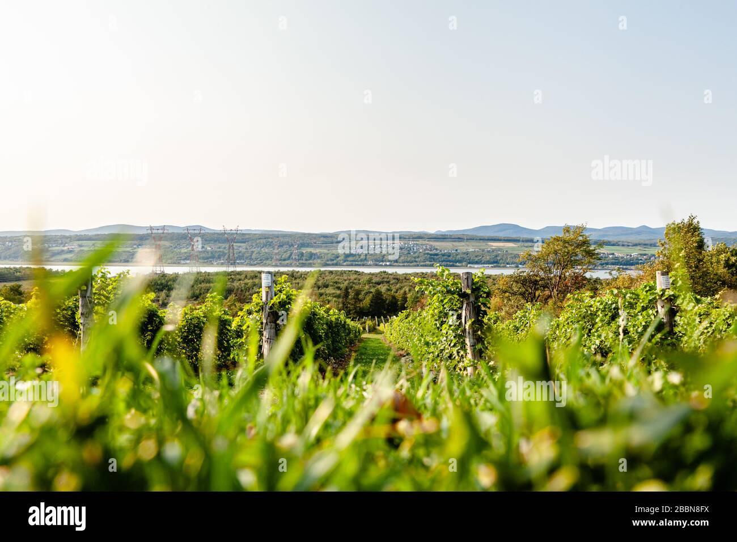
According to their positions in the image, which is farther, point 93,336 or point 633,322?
point 633,322

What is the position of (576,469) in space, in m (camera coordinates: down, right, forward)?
(0.20, 0.21, 0.49)

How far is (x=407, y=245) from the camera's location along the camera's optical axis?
72.9m

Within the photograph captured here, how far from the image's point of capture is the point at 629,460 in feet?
1.76

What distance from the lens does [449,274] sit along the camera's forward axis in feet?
34.2

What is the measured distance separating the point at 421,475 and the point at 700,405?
351mm

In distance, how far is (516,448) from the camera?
537mm

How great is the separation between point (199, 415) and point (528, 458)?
49 centimetres

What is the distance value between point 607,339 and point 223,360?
37.1ft

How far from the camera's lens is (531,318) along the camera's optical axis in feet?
48.2

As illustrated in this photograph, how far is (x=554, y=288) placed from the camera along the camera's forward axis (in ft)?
141

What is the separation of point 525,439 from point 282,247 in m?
48.6

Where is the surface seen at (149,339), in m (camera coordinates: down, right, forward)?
(1.96, -6.28, 14.04)

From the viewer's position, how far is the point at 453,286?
10.3 metres

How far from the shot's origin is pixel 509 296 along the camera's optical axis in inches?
1734

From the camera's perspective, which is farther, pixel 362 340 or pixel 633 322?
pixel 362 340

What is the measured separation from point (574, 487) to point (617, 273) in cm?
4745

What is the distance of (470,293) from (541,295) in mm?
36201

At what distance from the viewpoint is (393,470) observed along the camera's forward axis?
0.53 meters

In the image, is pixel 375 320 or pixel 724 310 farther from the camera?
pixel 375 320

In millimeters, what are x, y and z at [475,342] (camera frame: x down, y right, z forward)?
(1438, 2143, 9820)
